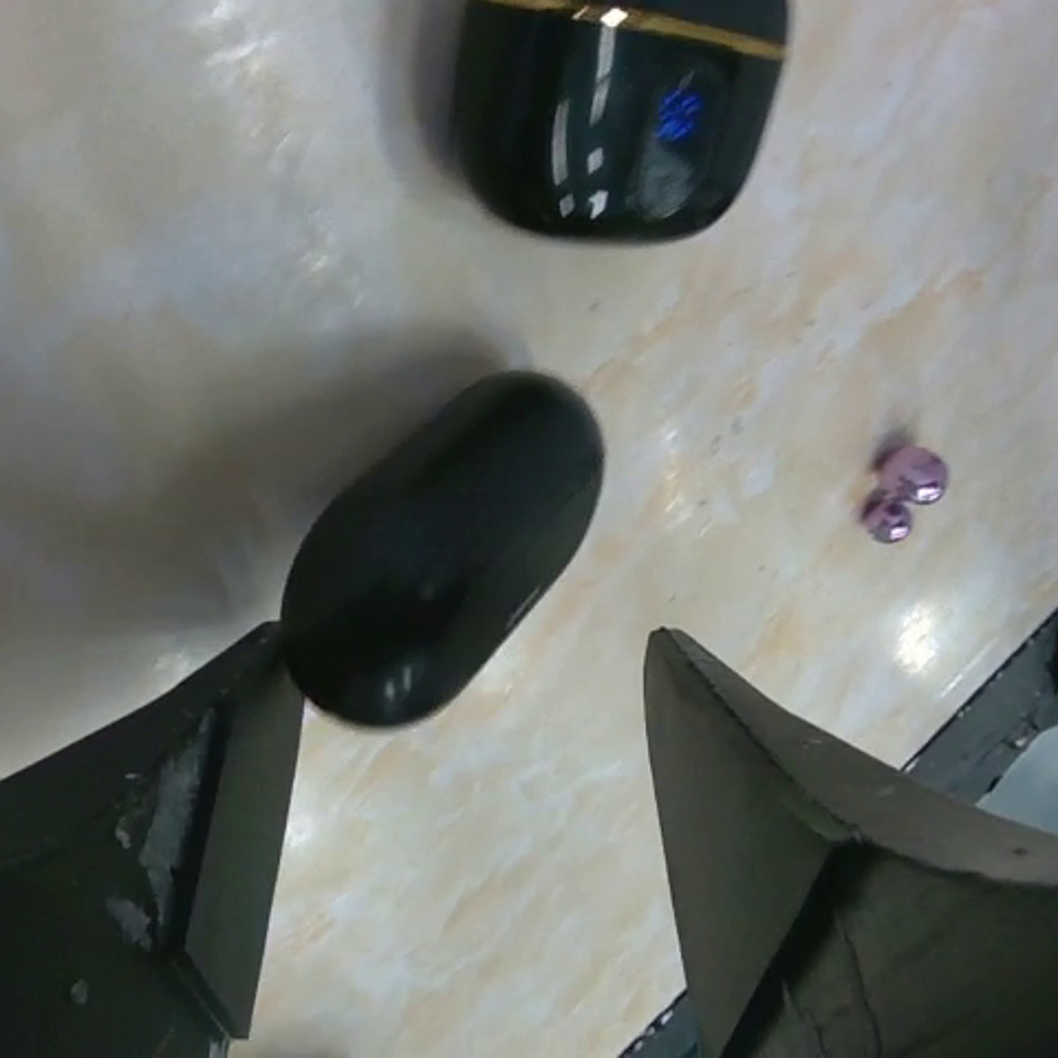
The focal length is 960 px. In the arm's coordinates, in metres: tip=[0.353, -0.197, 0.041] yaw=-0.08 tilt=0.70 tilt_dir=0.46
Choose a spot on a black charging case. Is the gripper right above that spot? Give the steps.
Black charging case: at (611, 98)
Going straight down, the gripper lands at: (467, 652)
Error right in the image ≈ 0.022 m
Error up in the image ≈ 0.078 m
Image right, in the arm's axes = (cos(yaw), sin(yaw)) = (cos(-0.08), sin(-0.08)) = (0.997, -0.080)
Image up, in the arm's axes = (-sin(yaw), cos(yaw)) = (0.080, 0.997)
Move = error right × image right + error up × image up = 0.022 × (0.997, -0.080) + 0.078 × (0.080, 0.997) = (0.028, 0.076) m
Goal = tip + move = (0.353, -0.197) + (0.028, 0.076) = (0.381, -0.121) m
Length of the move = √(0.028² + 0.076²) = 0.081 m
Lined up (within 0.02 m)? 0.081 ≥ 0.02, so no
